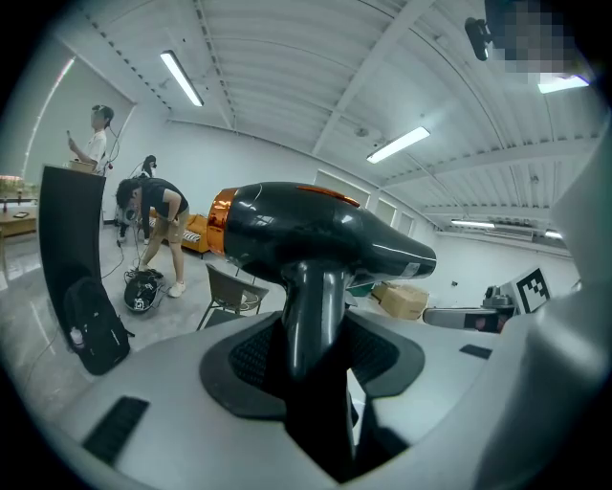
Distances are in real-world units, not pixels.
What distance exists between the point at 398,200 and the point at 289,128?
345.3cm

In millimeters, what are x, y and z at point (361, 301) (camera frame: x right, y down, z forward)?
(1193, 1317, 2936)

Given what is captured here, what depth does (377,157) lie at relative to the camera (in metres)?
2.004

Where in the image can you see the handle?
(312, 317)

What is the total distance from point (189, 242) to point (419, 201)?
219.99 inches

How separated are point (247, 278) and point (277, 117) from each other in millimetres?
2935

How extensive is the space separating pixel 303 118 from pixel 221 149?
1888mm

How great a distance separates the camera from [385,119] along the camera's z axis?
4.839ft

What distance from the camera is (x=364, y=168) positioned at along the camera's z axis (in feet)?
10.084

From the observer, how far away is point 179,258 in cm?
129.2

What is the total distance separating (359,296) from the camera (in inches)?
125.53

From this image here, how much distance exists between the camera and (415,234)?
3.993m

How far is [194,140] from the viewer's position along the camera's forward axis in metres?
2.341

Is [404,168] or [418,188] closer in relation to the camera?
[404,168]

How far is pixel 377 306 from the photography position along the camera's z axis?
2862 mm

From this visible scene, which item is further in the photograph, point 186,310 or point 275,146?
point 275,146

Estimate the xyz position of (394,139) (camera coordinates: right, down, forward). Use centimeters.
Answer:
(114.9, -136.3, 150.7)

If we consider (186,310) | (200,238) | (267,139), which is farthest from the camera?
(267,139)
